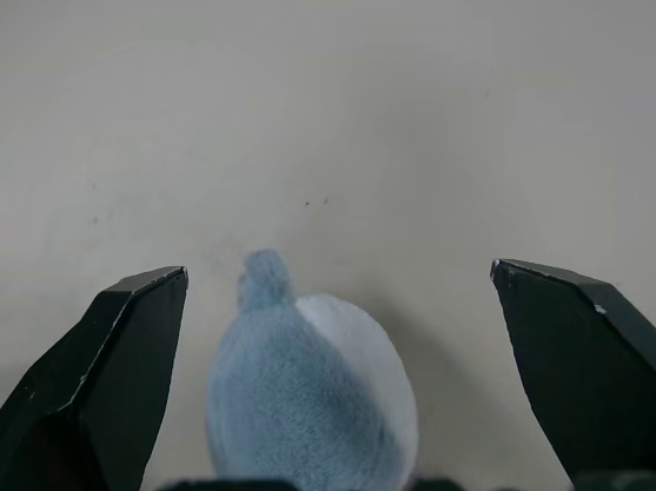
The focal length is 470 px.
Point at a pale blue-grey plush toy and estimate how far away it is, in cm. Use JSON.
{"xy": [311, 409], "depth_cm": 13.5}
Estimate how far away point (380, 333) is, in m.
0.16
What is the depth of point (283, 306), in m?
0.16
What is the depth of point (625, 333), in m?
0.07
